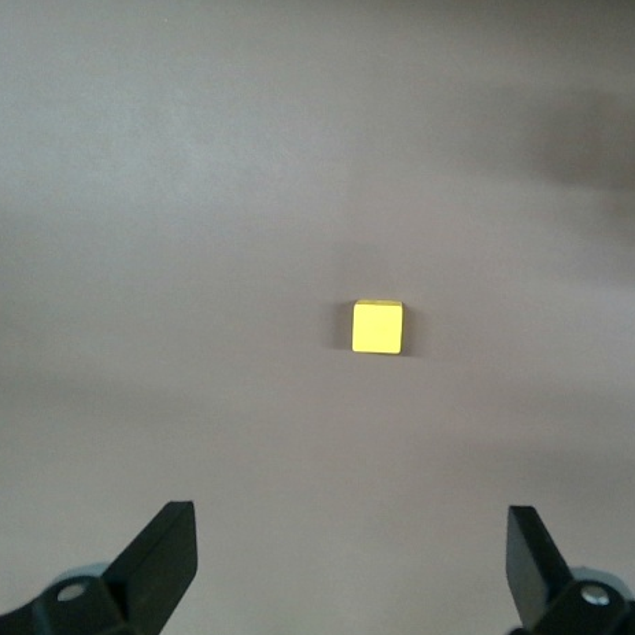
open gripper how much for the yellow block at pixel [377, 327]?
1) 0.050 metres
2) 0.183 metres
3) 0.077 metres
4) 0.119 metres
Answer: 1) 0.050 metres
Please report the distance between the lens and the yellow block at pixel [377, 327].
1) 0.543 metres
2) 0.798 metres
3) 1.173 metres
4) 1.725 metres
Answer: 1) 0.543 metres
